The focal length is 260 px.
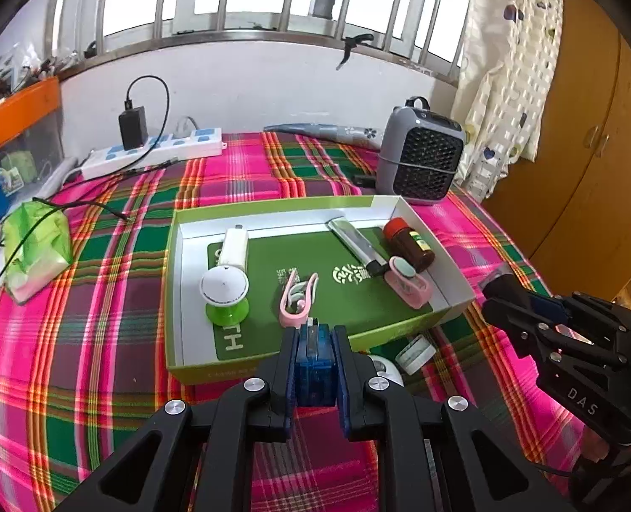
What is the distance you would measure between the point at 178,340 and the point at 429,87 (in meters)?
0.859

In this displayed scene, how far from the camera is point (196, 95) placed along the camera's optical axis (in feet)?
1.458

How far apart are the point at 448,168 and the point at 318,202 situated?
0.191 m

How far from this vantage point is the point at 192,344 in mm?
161

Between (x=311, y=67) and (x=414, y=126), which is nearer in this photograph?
(x=414, y=126)

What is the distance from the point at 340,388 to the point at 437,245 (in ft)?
0.651

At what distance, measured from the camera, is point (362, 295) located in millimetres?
218

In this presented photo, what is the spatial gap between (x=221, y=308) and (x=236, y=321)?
0.015m

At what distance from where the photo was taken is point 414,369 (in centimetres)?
15.9

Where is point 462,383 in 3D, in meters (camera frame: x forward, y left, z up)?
(0.170, -0.123, -0.104)

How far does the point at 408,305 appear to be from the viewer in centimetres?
21.7

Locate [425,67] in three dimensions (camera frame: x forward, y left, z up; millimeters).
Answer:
(569, -329, 567)

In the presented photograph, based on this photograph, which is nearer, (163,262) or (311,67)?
(163,262)

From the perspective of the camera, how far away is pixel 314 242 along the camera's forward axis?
0.253 m

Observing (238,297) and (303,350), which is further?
(238,297)

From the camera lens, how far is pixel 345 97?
575 mm

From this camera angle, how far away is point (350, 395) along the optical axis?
73 mm
